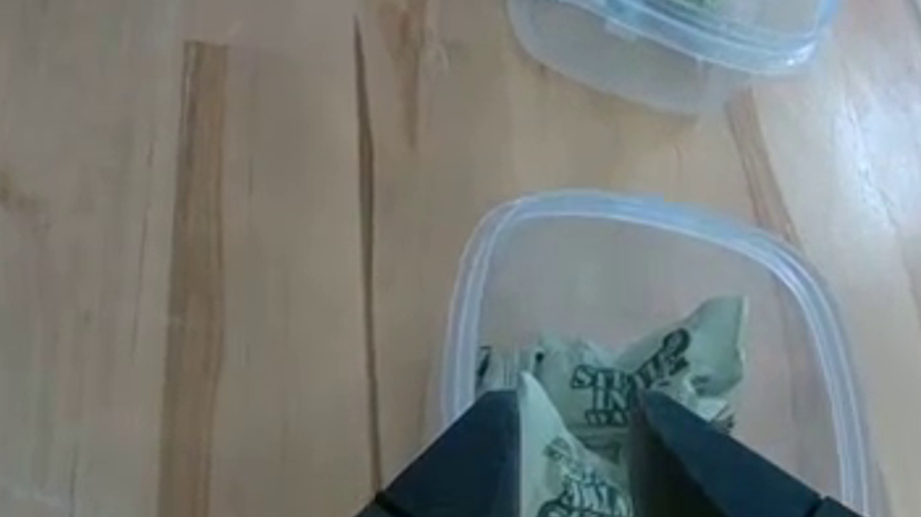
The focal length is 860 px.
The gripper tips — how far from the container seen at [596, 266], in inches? 4.5 in
